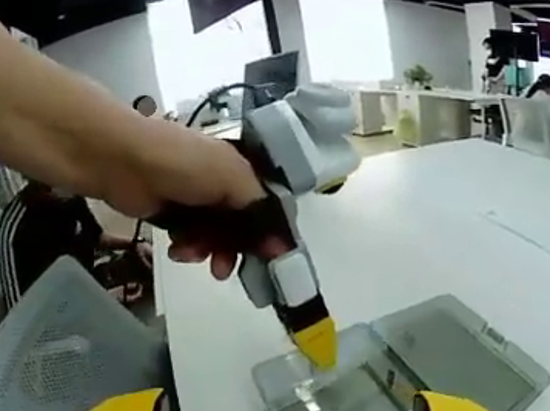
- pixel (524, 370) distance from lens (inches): 8.1
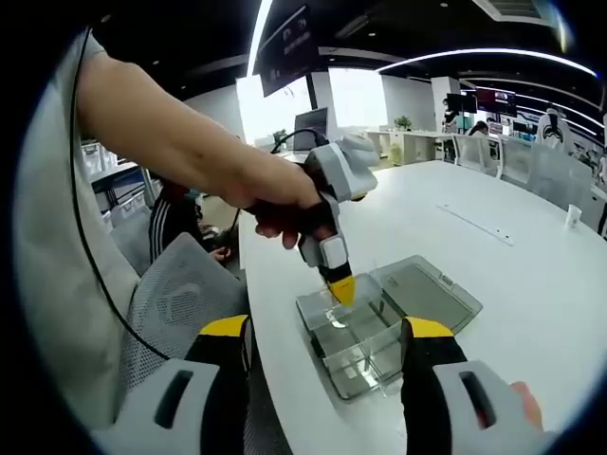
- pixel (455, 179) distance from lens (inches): 29.1
